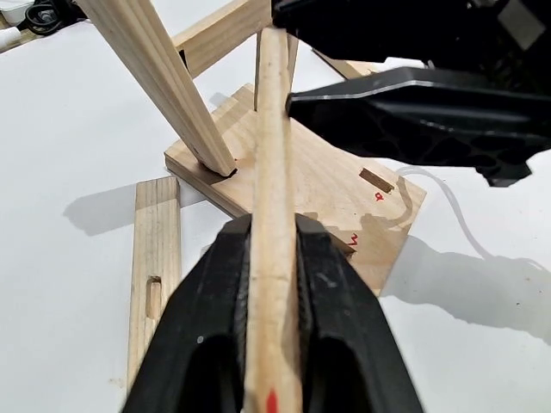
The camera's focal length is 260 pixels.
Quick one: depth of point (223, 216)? approximately 0.26 metres
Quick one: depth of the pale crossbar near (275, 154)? approximately 0.09 metres
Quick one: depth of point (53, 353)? approximately 0.20 metres
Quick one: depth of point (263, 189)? approximately 0.08 metres
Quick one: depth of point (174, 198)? approximately 0.24 metres
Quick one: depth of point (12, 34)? approximately 0.32 metres
